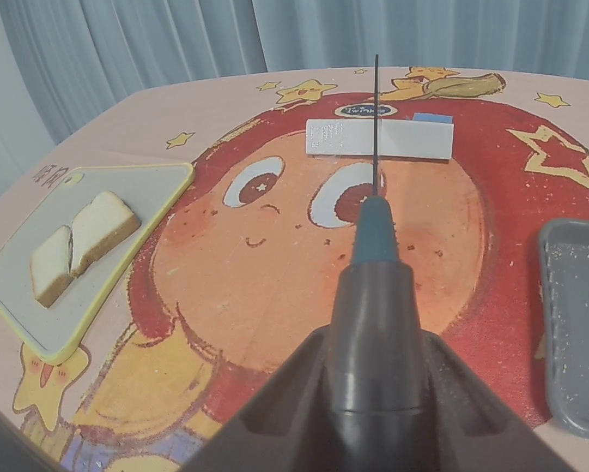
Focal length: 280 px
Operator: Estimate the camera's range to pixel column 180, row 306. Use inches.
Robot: ~6.4 inches.
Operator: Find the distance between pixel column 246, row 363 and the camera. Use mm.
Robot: ~131 millimetres.
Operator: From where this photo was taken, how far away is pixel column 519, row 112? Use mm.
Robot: ~197 millimetres.
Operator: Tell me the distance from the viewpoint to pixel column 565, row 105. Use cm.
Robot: ~18.6 centimetres.
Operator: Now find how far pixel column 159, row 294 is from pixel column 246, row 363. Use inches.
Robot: ~3.0 inches.
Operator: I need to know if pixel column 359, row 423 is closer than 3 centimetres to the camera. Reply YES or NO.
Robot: NO.
